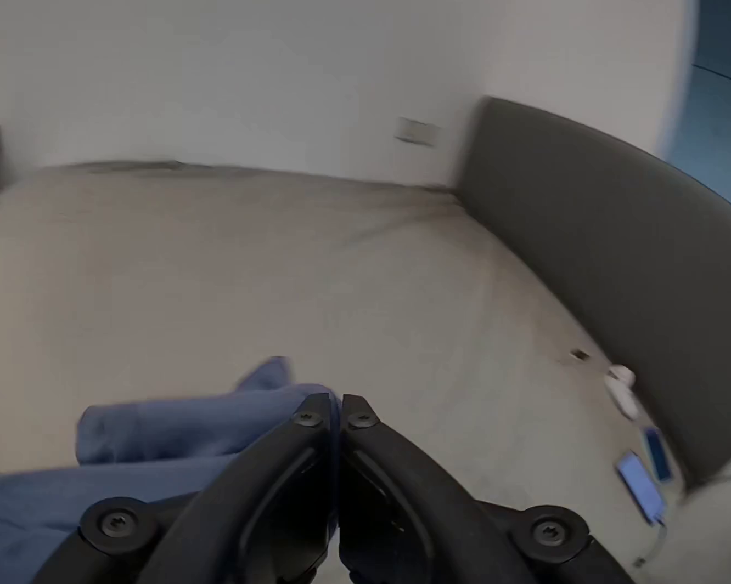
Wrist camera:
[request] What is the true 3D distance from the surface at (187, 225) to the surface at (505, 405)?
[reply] 85.0 centimetres
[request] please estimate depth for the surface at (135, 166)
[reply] 94.5 centimetres
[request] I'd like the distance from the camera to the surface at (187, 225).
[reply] 73.0 centimetres
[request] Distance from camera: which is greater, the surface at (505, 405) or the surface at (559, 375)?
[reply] the surface at (559, 375)
